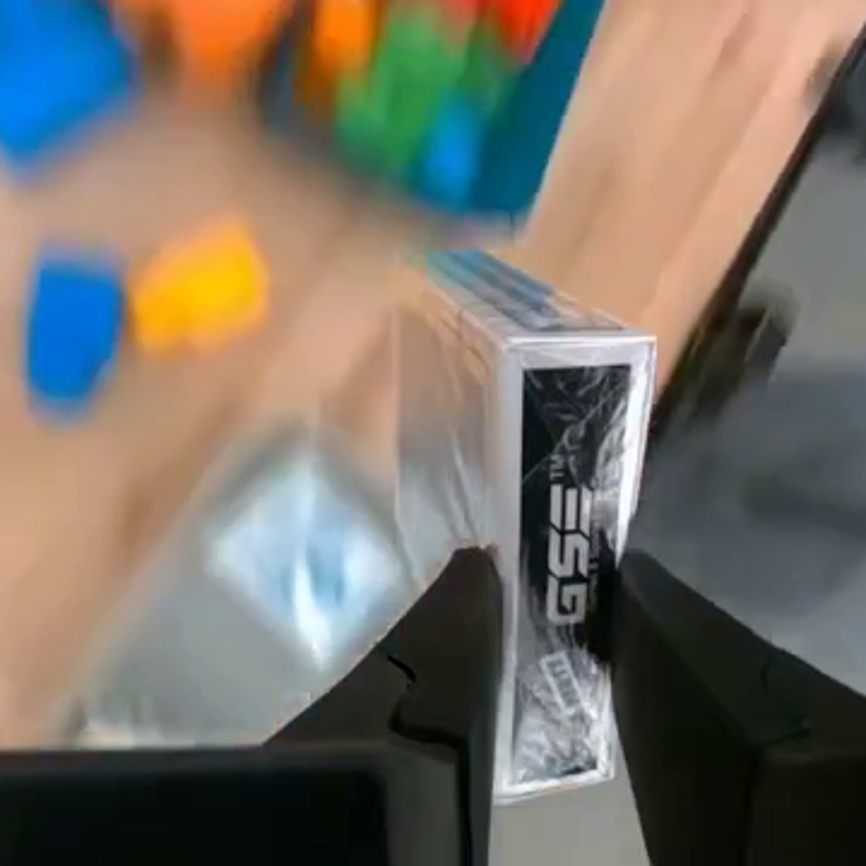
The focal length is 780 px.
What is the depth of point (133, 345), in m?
0.35
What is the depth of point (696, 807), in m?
0.07
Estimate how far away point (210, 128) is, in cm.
35.2
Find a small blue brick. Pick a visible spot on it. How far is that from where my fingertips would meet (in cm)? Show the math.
Where the fingertips would meet: at (542, 577), depth: about 11.0 cm
Small blue brick: at (75, 299), depth: about 31.9 cm
Forward = object depth - fingertip depth = 31.9 - 11.0 = 20.9 cm
Right of the fingertips: about -17.3 cm
Down from the fingertips: about -7.7 cm
Total distance = sqrt(forward^2 + right^2 + down^2) = sqrt(20.9^2 + (-17.3)^2 + (-7.7)^2) = 28.2 cm
